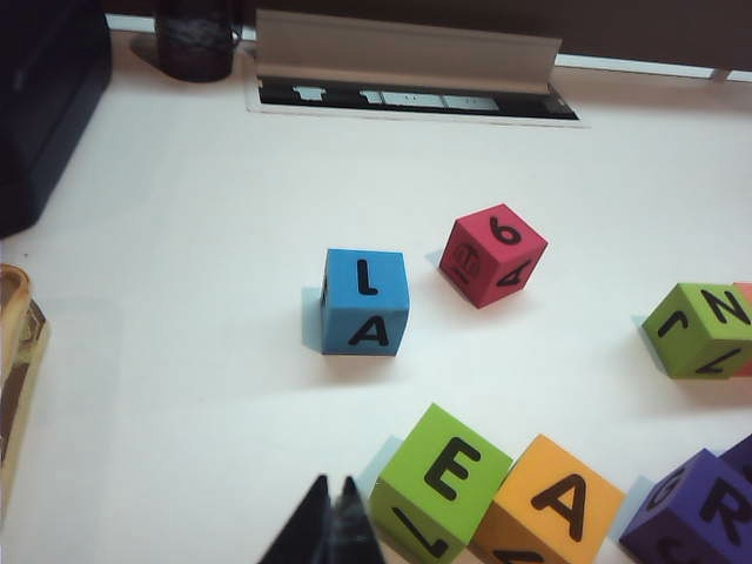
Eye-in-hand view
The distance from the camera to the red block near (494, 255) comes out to 15 inches.
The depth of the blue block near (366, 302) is 13 inches.
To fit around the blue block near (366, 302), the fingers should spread 2 inches.
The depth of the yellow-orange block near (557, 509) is 10 inches.
